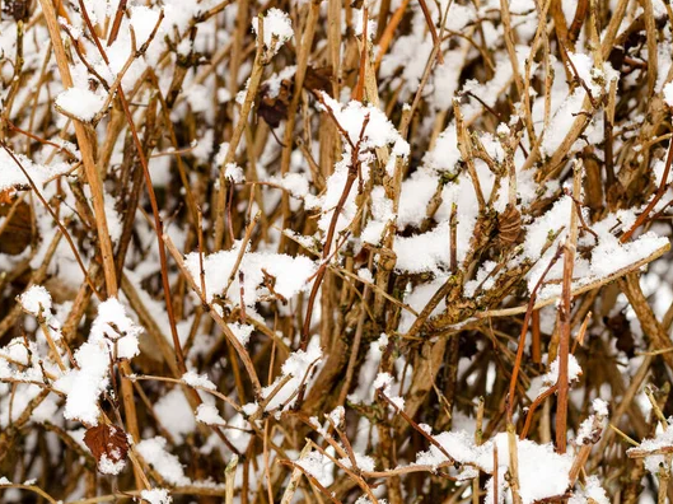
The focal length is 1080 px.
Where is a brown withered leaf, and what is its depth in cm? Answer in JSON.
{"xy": [285, 92], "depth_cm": 63.4}
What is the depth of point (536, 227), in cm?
53.9
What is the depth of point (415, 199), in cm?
59.1
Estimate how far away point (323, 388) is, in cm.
62.5
